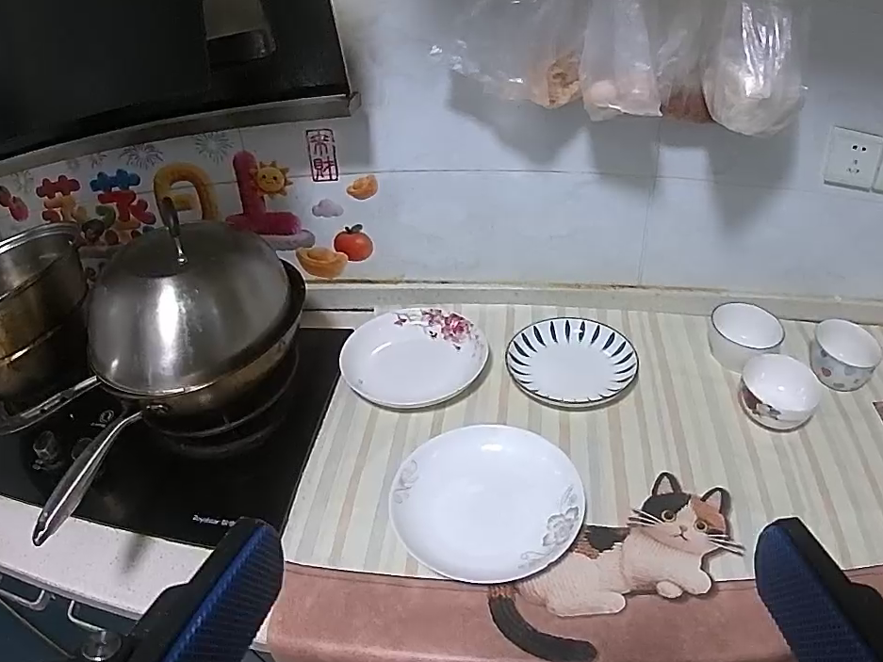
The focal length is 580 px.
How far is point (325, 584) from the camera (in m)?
0.55
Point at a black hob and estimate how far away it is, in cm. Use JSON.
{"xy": [211, 477], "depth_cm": 63.7}
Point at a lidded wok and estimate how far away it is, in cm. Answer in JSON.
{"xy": [192, 327], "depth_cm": 56.2}
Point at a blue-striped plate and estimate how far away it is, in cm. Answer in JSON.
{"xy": [572, 362], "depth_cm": 81.8}
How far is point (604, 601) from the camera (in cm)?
53.8
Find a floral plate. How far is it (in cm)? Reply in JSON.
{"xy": [414, 360], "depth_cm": 81.9}
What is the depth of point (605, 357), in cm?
82.1
